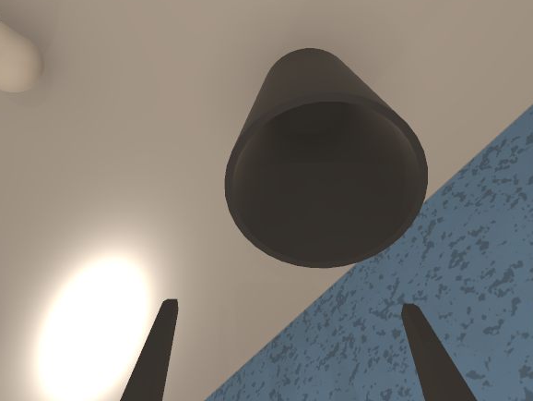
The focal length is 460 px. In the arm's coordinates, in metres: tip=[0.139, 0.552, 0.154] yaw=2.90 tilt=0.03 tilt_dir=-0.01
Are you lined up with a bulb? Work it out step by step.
Bulb: pixel (1, 49)
Going straight down, the gripper lands at: (283, 110)
Offset right in the image ≈ -0.140 m
Offset up in the image ≈ 0.036 m
Image right, in the arm's axes = (cos(yaw), sin(yaw)) = (cos(2.90), sin(2.90)) = (-0.971, 0.239)
Image up, in the arm's axes = (-sin(yaw), cos(yaw)) = (-0.239, -0.971)
Move = offset right × image right + offset up × image up = -0.140 × (-0.971, 0.239) + 0.036 × (-0.239, -0.971) = (0.127, -0.068) m
Goal = tip + move = (0.139, 0.552) + (0.127, -0.068) = (0.266, 0.484) m
Distance to move = √(0.127² + (-0.068)²) = 0.144 m
Lined up (within 0.02 m)? 0.144 ≥ 0.02, so no
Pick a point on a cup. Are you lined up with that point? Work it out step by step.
Cup: pixel (323, 166)
Going straight down, the gripper lands at: (283, 110)
Offset right in the image ≈ 0.020 m
Offset up in the image ≈ -0.016 m
Image right, in the arm's axes = (cos(yaw), sin(yaw)) = (cos(2.90), sin(2.90)) = (-0.971, 0.239)
Image up, in the arm's axes = (-sin(yaw), cos(yaw)) = (-0.239, -0.971)
Move = offset right × image right + offset up × image up = 0.020 × (-0.971, 0.239) + (-0.016) × (-0.239, -0.971) = (-0.016, 0.020) m
Goal = tip + move = (0.139, 0.552) + (-0.016, 0.020) = (0.123, 0.572) m
Distance to move = √((-0.016)² + 0.020²) = 0.026 m
Lined up (within 0.02 m)? 0.026 ≥ 0.02, so no
